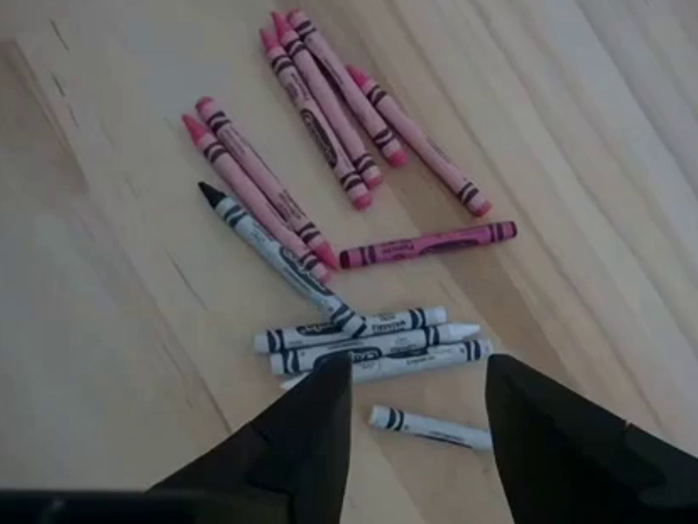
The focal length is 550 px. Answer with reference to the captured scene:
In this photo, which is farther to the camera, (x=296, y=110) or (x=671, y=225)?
(x=671, y=225)

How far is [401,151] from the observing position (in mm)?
248

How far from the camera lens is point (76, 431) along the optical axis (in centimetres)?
21.0

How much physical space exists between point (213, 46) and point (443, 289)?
0.487ft

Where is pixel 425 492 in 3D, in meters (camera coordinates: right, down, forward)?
(0.032, 0.097, 0.227)

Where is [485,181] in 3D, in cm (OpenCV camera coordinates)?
(6.5, -3.8, 25.8)

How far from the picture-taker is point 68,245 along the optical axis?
0.728 feet

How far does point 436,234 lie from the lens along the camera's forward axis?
0.244 metres

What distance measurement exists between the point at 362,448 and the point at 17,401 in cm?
13.3

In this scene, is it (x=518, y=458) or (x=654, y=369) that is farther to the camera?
(x=654, y=369)

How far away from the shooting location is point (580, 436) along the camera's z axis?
0.068m

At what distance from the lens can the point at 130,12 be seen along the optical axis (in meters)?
0.244

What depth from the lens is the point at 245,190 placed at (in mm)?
233

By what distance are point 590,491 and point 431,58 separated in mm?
237

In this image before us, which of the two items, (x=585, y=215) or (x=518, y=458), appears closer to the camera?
(x=518, y=458)

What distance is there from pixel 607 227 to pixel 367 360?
5.42 inches

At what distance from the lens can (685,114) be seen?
284mm

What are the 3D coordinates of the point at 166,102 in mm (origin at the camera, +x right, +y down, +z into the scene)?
(-78, -68, 239)

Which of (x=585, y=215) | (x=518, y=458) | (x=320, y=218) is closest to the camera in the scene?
(x=518, y=458)

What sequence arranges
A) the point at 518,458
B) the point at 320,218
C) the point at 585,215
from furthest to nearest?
the point at 585,215 → the point at 320,218 → the point at 518,458

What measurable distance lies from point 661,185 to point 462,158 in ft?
0.355

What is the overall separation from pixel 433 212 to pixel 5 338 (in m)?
0.181

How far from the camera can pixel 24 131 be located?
0.227 metres
